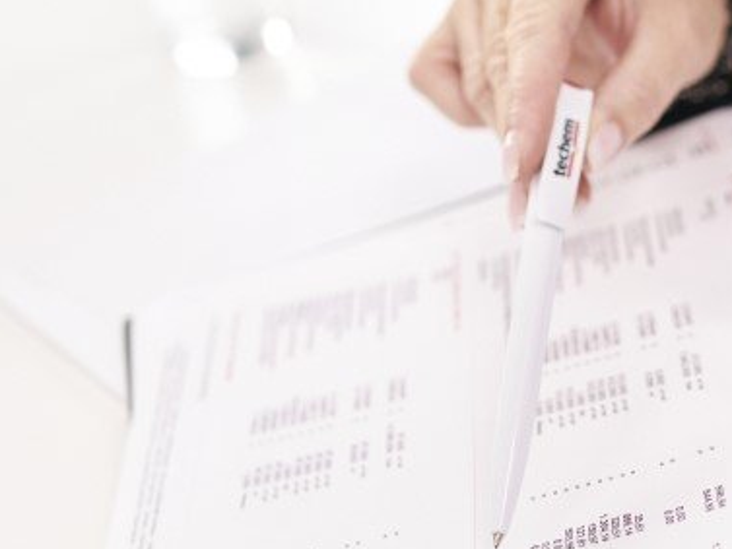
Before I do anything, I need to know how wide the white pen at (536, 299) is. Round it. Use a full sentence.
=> From the image, the width of the white pen at (536, 299) is estimated at 1 centimeter.
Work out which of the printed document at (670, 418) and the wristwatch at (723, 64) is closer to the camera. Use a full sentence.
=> For the printed document at (670, 418) versus the wristwatch at (723, 64), closer to the camera is the printed document.
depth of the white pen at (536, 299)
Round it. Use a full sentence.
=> From the viewpoint of this photo, the white pen at (536, 299) is 45 centimeters away.
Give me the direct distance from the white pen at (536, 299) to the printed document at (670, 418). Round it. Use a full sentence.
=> The distance separating the white pen at (536, 299) and the printed document at (670, 418) is roughly 5 centimeters.
